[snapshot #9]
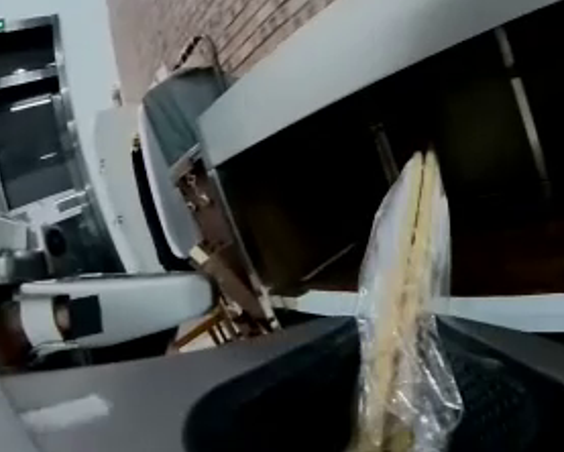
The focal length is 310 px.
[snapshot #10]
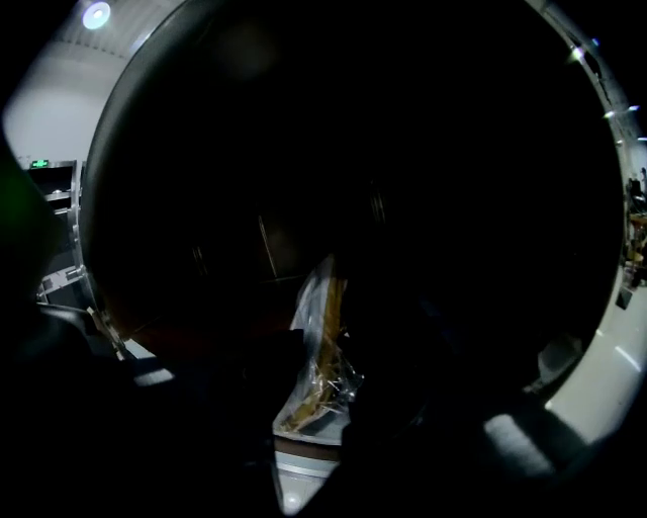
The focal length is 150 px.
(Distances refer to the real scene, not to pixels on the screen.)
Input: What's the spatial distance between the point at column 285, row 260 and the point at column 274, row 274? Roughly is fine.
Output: ~7 cm
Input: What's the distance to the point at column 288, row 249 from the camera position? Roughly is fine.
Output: Its depth is about 47 cm.
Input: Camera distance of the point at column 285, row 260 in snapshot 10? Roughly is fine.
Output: Roughly 48 cm from the viewpoint.
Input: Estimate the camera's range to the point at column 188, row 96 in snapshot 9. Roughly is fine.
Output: 101 cm from the camera.
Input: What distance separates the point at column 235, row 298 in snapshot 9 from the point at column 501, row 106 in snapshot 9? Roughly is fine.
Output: 63 cm
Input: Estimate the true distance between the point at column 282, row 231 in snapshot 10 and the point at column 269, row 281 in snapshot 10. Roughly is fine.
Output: approx 18 cm
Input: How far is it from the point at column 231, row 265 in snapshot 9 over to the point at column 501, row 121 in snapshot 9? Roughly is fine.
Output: About 58 cm apart.
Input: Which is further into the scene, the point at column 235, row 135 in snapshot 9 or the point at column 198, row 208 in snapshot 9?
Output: I think the point at column 198, row 208 in snapshot 9.
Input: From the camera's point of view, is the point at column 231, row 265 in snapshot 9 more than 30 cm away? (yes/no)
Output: yes
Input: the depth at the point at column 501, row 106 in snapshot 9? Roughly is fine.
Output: That's 45 cm.
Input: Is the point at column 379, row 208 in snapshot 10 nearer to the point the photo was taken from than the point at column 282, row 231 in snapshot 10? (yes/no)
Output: yes
